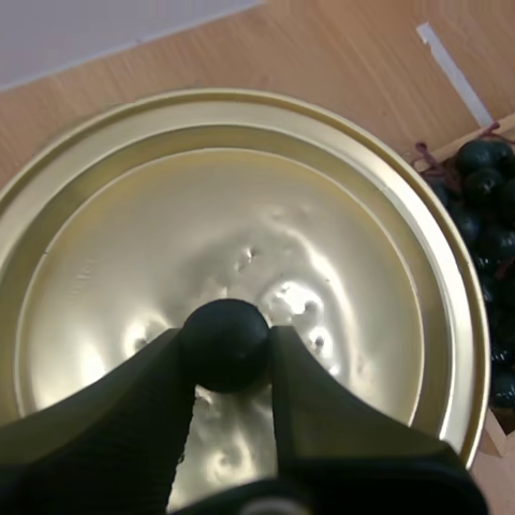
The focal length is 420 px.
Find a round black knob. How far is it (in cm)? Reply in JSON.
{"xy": [223, 337], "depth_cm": 12.1}
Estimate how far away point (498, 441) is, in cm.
21.3
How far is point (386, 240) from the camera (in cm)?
14.8
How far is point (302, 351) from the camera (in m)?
0.108
